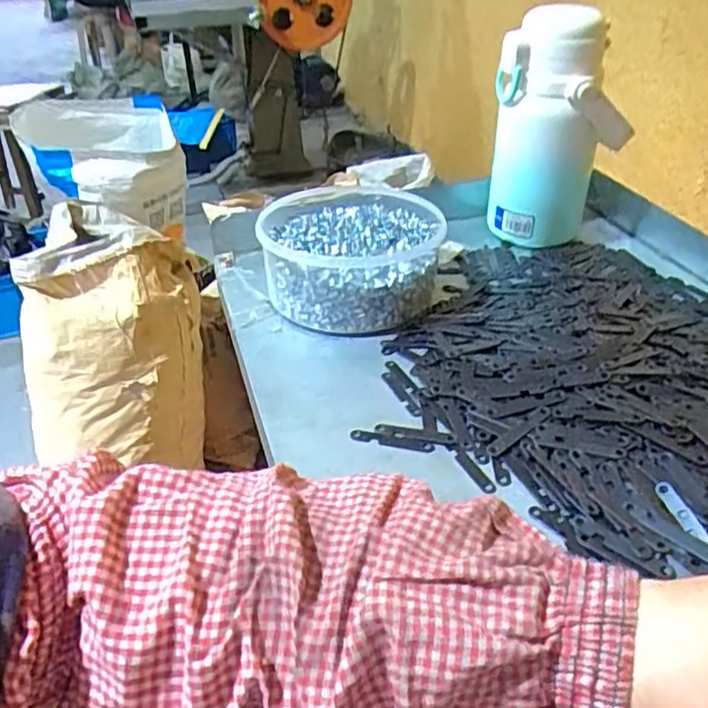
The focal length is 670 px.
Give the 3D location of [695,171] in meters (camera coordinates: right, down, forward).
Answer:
(0.803, -0.428, 1.572)

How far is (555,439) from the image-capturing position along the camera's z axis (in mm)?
399

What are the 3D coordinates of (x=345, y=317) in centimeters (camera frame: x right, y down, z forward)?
(-0.7, -2.8, 51.2)

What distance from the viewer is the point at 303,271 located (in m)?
0.500

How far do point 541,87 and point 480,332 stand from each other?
0.732 ft

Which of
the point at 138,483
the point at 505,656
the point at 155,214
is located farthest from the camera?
the point at 155,214

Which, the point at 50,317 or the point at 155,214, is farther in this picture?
the point at 155,214

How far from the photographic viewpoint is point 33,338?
113.3 centimetres

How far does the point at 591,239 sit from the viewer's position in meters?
0.664

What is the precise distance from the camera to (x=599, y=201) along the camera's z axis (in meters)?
0.710

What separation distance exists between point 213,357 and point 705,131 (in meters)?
1.225

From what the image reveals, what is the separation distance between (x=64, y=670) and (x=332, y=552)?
11.5 cm

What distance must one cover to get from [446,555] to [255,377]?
273mm

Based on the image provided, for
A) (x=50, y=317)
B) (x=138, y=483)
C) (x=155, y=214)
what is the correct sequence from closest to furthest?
(x=138, y=483)
(x=50, y=317)
(x=155, y=214)

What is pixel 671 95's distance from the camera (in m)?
1.616

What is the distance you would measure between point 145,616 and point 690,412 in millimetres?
332

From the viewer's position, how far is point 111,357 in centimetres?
116.7

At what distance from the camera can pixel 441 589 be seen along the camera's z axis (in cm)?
23.6

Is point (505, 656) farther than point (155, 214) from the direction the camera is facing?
No

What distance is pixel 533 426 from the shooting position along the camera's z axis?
1.348 feet

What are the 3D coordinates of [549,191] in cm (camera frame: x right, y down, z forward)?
(18.0, -14.9, 61.5)

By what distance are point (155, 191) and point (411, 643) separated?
1.463 meters

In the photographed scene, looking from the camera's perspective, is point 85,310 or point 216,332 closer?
point 85,310
